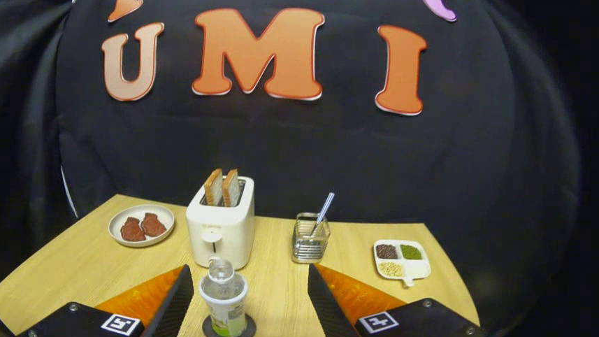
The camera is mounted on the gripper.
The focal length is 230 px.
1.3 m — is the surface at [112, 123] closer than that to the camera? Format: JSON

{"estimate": true}

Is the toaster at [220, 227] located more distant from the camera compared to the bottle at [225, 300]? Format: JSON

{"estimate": true}

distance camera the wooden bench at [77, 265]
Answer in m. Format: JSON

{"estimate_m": 0.280}

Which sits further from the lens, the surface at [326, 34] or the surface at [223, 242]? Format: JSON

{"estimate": "surface at [326, 34]"}

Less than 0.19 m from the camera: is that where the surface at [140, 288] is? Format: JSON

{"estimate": true}

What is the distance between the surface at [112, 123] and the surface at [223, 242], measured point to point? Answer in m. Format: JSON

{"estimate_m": 0.647}

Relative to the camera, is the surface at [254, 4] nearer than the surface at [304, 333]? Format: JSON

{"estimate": false}

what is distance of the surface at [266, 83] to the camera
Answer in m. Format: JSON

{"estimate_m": 0.531}

